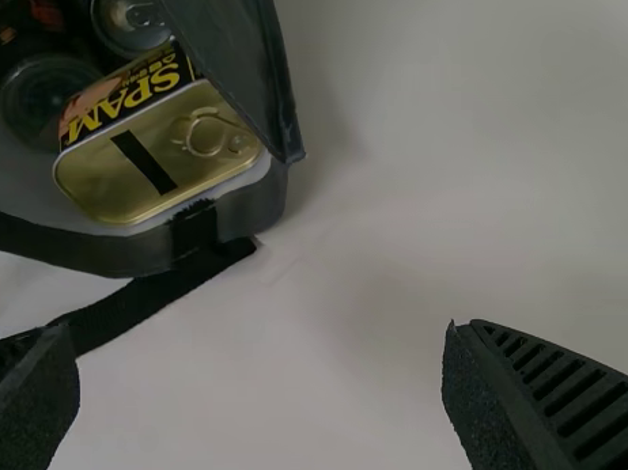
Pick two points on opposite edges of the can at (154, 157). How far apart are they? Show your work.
Real span ≈ 6.9 cm
Endpoints: (108, 77), (181, 202)
Span in pixels = √((181 - 108)² + (202 - 77)²) = 145 px
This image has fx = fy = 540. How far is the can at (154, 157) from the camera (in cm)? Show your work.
Distance = focal length · real span / span in pixels = 540 · 6.9 / 145 = 25.7 cm
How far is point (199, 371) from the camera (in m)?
0.242
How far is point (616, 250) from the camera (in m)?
0.204
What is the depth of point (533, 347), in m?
0.099
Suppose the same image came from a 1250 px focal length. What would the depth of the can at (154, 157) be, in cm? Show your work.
Distance = focal length · real span / span in pixels = 1250 · 6.9 / 145 = 59.5 cm
